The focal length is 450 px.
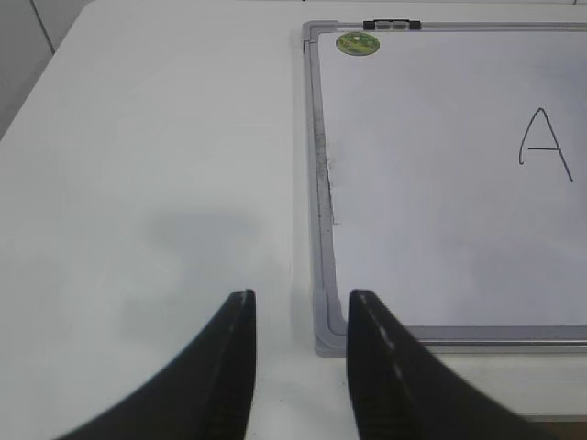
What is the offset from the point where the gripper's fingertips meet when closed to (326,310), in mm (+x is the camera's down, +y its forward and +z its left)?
(44, 222, -22)

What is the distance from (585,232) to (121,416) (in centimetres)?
42.4

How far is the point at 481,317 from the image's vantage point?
0.339 meters

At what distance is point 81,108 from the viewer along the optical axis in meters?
0.498

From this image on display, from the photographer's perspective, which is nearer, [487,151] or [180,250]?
[180,250]

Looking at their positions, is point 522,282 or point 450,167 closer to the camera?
point 522,282

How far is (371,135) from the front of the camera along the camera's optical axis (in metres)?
0.468

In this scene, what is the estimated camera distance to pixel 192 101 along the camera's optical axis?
50.6cm

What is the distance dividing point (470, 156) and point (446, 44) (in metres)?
0.203

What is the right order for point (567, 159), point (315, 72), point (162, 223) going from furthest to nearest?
point (315, 72) → point (567, 159) → point (162, 223)

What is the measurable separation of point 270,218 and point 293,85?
7.78 inches

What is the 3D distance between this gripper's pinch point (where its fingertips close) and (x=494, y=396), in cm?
24.6

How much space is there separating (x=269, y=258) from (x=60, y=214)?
0.193 m

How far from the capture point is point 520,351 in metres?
0.325

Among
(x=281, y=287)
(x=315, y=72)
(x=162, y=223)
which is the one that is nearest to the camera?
(x=281, y=287)

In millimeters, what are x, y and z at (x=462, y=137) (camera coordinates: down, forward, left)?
(-70, 466, -174)

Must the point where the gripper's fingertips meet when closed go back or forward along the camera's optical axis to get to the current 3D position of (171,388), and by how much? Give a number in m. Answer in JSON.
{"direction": "back", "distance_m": 0.047}

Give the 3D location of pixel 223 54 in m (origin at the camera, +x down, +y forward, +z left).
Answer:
(-0.188, 0.566, 0.088)

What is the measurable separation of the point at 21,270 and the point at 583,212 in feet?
1.572

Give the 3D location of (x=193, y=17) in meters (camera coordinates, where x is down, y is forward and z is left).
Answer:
(-0.257, 0.622, 0.136)

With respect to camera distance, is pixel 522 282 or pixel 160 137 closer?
pixel 522 282

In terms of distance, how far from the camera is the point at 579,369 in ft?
1.040

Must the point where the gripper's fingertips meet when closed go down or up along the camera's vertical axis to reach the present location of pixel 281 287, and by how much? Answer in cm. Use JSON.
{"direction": "down", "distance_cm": 3.0}

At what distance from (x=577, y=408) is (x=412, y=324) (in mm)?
115

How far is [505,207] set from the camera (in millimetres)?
406

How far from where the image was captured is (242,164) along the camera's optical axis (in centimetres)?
44.4

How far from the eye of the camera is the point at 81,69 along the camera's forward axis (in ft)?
1.785
